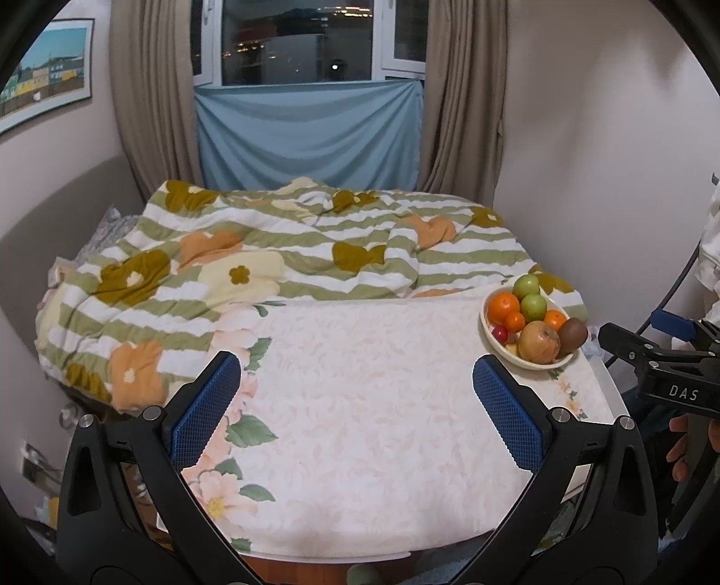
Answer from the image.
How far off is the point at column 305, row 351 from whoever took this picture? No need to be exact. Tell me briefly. The distance between the lens and the point at column 305, row 351 is 40 cm.
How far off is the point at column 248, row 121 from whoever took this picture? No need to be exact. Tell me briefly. The distance between the lens and the point at column 248, row 121 is 129 cm.
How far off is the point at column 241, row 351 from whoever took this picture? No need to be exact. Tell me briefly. The distance between the lens and the point at column 241, row 351 is 39 cm.
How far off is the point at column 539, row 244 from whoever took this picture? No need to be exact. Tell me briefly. The distance between the lens and the point at column 539, row 244 is 107 cm.
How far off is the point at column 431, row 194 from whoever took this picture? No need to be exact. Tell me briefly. The distance between the lens and the point at column 431, row 194 is 138 cm.
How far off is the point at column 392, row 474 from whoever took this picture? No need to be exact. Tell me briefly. The distance between the lens and the point at column 392, row 474 is 26 cm.
